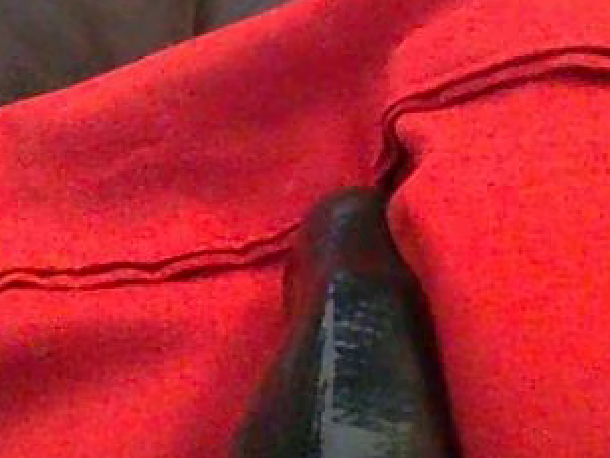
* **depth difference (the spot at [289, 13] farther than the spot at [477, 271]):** 5 centimetres.
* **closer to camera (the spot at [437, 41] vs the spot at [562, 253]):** The spot at [562, 253].
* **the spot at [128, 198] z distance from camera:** 11 centimetres.
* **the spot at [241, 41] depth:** 11 centimetres.
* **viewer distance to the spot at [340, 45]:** 11 centimetres.
